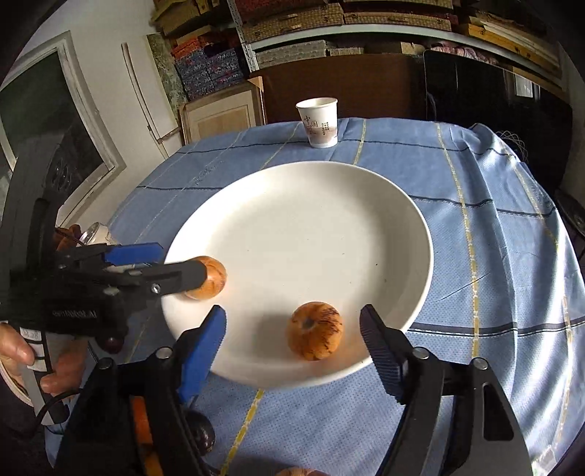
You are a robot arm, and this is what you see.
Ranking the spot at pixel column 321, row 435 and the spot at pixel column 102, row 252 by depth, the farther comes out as the spot at pixel column 102, row 252.
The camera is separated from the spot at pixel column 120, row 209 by 42.0 cm.
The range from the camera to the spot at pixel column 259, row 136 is 48.4 cm.
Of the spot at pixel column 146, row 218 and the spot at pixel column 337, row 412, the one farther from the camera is the spot at pixel column 146, row 218.
